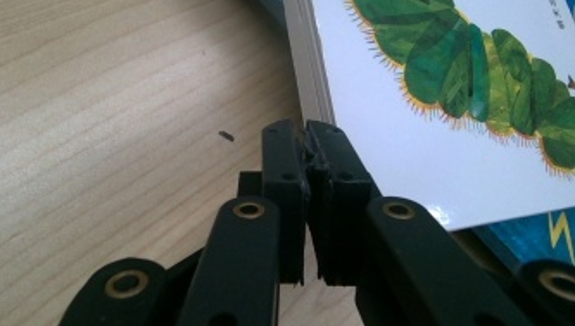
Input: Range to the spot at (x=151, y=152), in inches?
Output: Roughly 4.8 inches.
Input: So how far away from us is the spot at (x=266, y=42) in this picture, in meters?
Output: Approximately 0.151 meters.
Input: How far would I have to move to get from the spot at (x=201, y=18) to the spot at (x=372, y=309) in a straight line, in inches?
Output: ~4.7 inches
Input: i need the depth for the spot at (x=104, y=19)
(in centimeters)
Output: About 12.6 centimeters from the camera.
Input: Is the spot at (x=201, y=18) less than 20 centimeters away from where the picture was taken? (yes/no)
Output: yes
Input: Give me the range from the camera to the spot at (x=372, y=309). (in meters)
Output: Its depth is about 0.075 meters.
